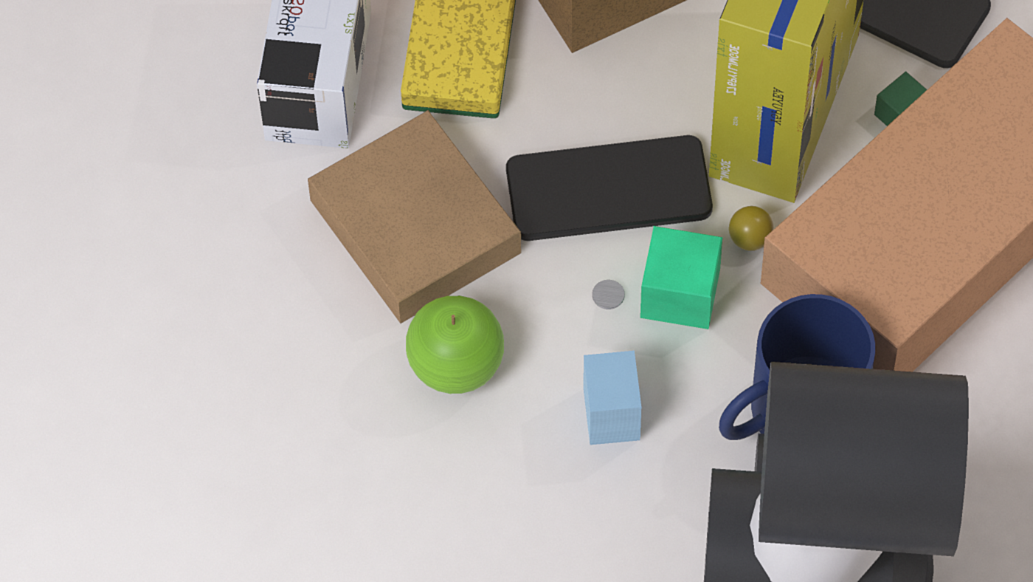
- more distant of the phone at pixel [609, 187] / the point at [865, 380]: the phone at pixel [609, 187]
- direct distance the phone at pixel [609, 187]–the box at pixel [312, 70]: 23 cm
- straight-line distance the point at [102, 467] to the point at [284, 164]: 27 cm
- Euclidean the point at [949, 134]–the point at [865, 380]: 51 cm
- the point at [949, 134] depth (from camera): 252 cm
